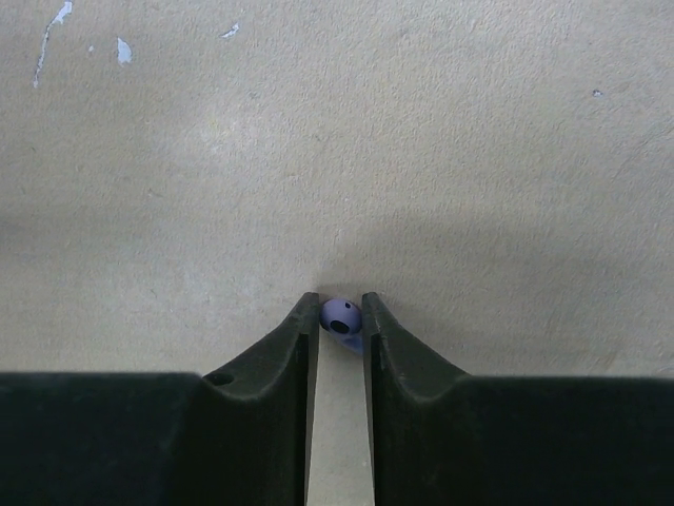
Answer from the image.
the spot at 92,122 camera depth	141mm
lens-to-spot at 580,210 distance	138mm
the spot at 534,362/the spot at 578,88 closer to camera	the spot at 578,88
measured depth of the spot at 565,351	153mm
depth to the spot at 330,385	163mm
